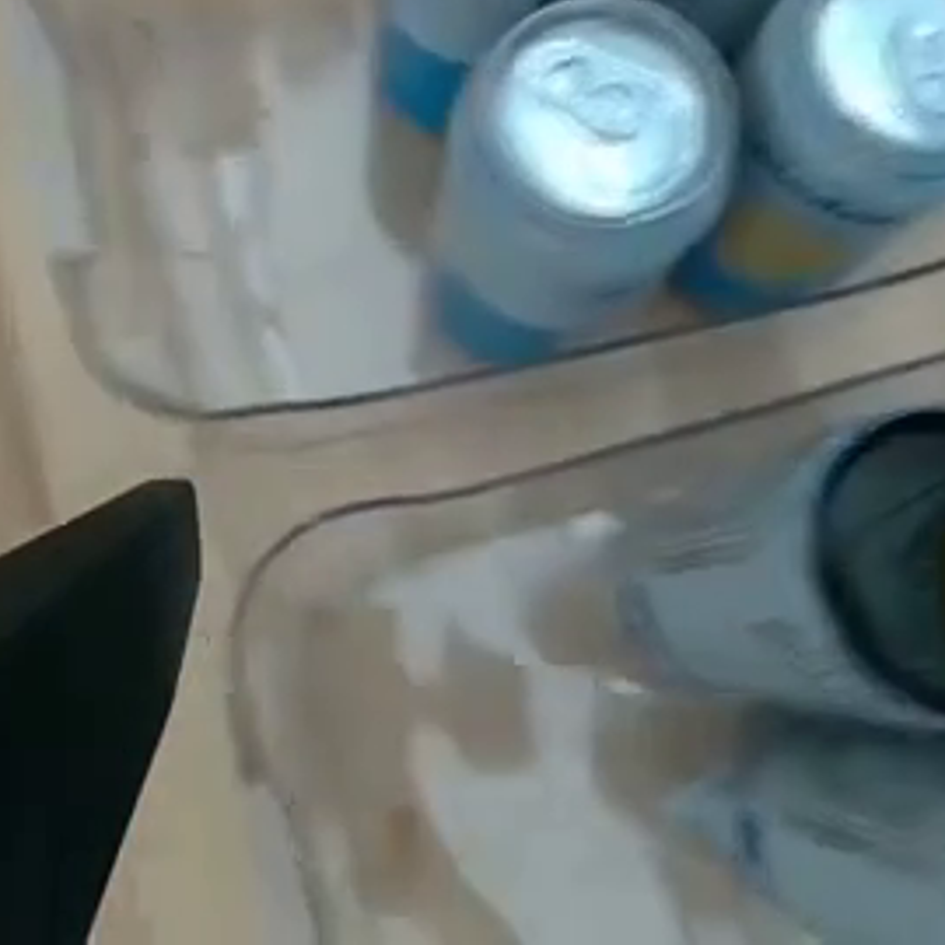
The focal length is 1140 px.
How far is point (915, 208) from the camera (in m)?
0.272
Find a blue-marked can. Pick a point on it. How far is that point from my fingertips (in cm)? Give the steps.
Where the fingertips would meet: at (575, 516), depth: about 10.9 cm
Blue-marked can: at (593, 134), depth: about 24.9 cm
Ahead = object depth - fingertip depth = 24.9 - 10.9 = 14.0 cm
Right of the fingertips: about 1.8 cm
Down from the fingertips: about -6.0 cm
Distance = sqrt(ahead^2 + right^2 + down^2) = sqrt(14.0^2 + 1.8^2 + (-6.0)^2) = 15.3 cm
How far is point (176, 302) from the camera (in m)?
0.353
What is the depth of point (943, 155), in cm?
25.9
